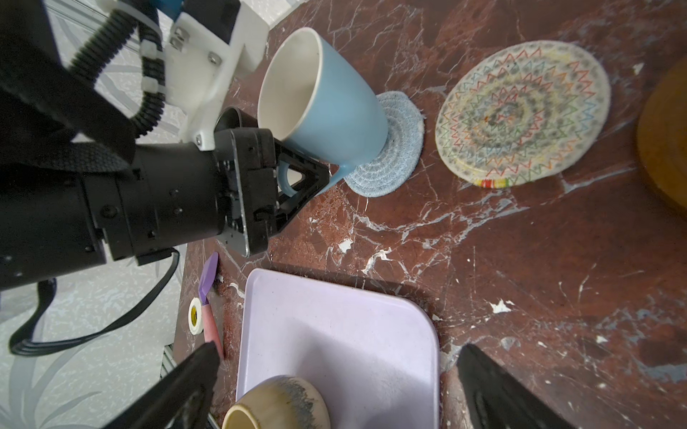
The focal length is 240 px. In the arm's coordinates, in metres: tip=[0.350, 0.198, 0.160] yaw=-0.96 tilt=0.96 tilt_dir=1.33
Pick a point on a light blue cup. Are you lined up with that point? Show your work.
Light blue cup: pixel (320, 111)
Going straight down, the gripper lands at: (454, 307)
Gap right in the image ≈ -0.040 m
Gap up in the image ≈ 0.132 m
Image right, in the arm's axes = (cos(yaw), sin(yaw)) = (cos(-0.96), sin(-0.96)) = (0.574, -0.819)
Image up, in the arm's axes = (-sin(yaw), cos(yaw)) = (0.819, 0.574)
Move = gap right * image right + gap up * image up = -0.040 * (0.574, -0.819) + 0.132 * (0.819, 0.574) = (0.085, 0.109) m
Goal = tip + move = (0.350, 0.198) + (0.085, 0.109) = (0.435, 0.307) m
Distance to move = sqrt(0.085^2 + 0.109^2) = 0.138 m
Lined up (within 0.02 m)? 0.138 >= 0.02, so no
